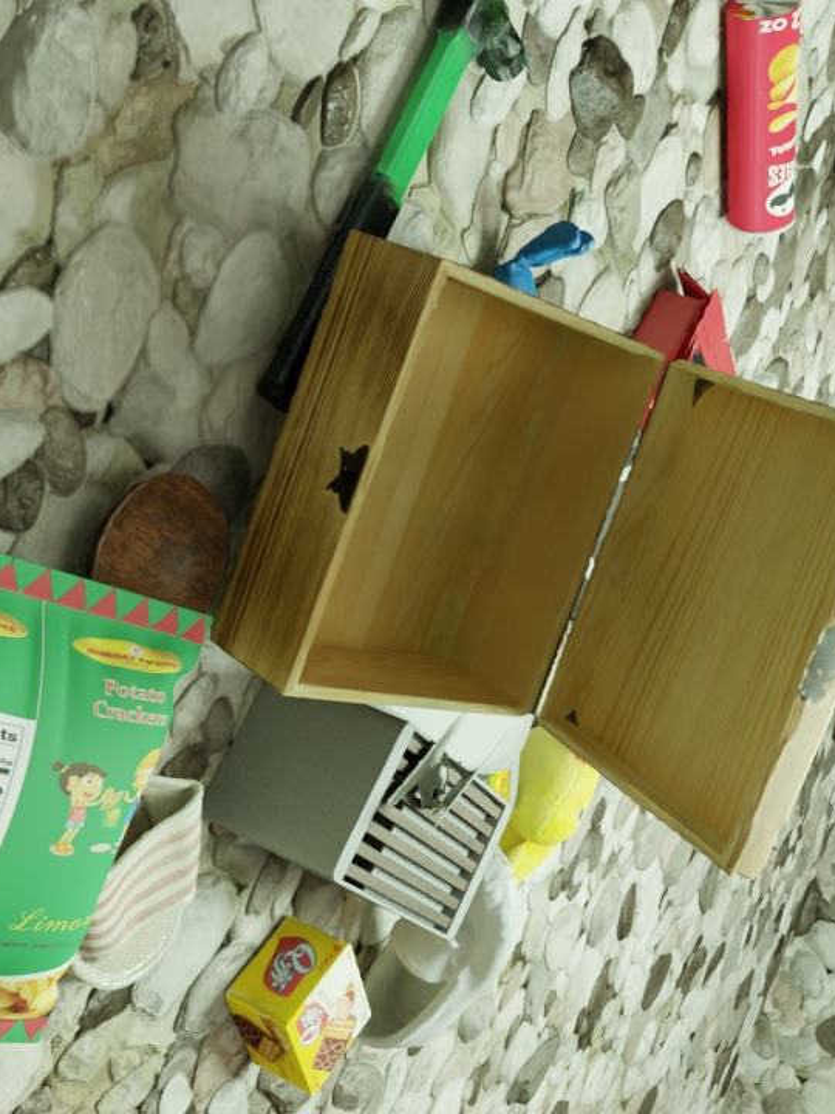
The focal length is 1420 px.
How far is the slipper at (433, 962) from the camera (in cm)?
119.7
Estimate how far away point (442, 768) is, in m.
0.951
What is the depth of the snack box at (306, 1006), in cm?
110.0
